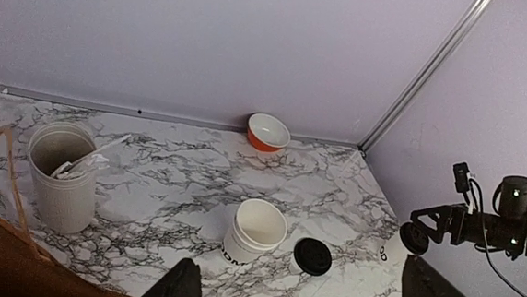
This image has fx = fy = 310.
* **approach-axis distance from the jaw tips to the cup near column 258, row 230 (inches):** 12.5
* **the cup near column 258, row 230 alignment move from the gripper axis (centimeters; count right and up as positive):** (-7.0, -31.1)
